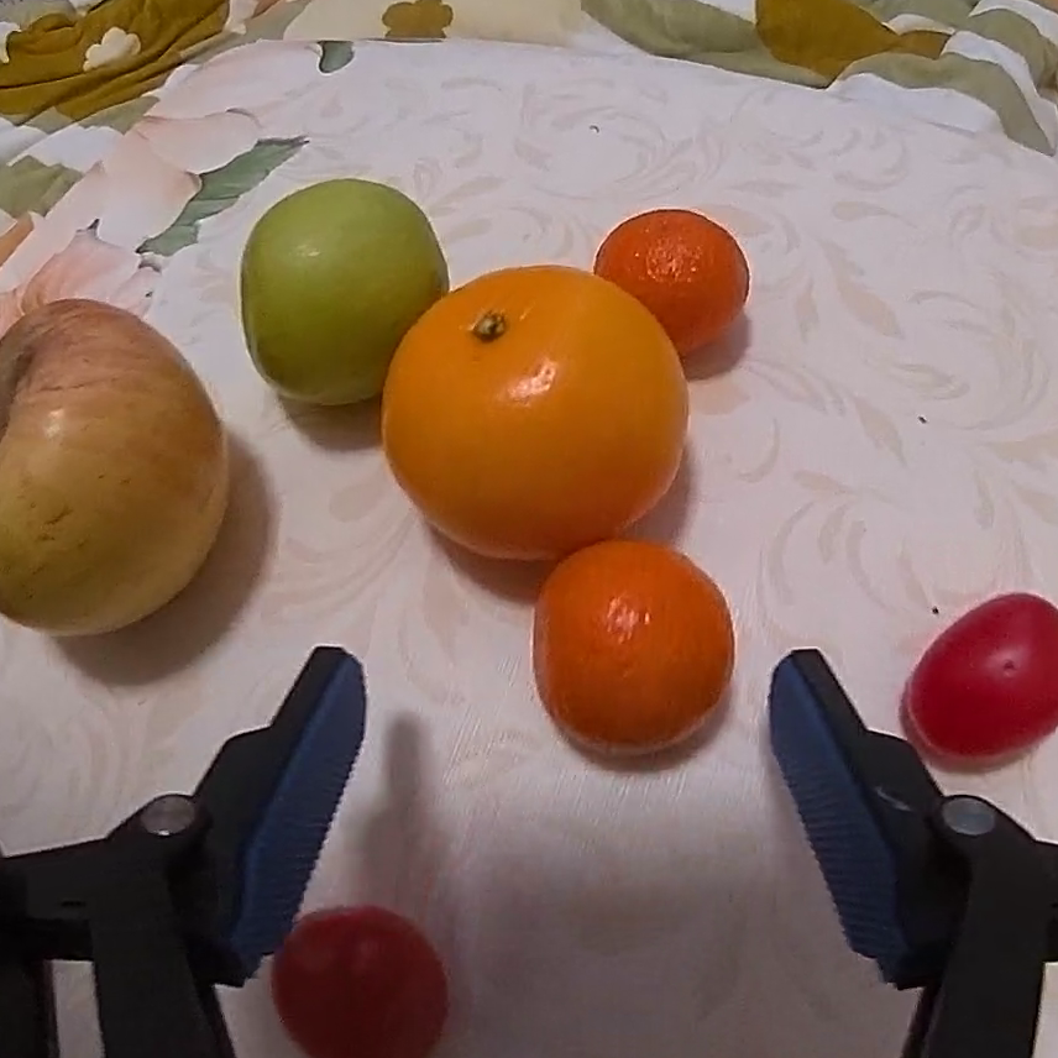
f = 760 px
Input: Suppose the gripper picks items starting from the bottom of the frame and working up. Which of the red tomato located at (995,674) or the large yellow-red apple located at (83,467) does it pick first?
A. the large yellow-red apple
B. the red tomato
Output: B
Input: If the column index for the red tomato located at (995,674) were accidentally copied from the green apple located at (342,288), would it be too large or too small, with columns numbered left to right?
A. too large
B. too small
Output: B
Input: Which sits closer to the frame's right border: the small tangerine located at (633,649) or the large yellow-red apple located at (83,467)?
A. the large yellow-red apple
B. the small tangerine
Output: B
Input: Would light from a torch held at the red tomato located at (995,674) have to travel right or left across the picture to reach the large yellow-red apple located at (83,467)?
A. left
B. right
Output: A
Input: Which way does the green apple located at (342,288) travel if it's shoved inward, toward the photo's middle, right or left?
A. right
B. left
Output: A
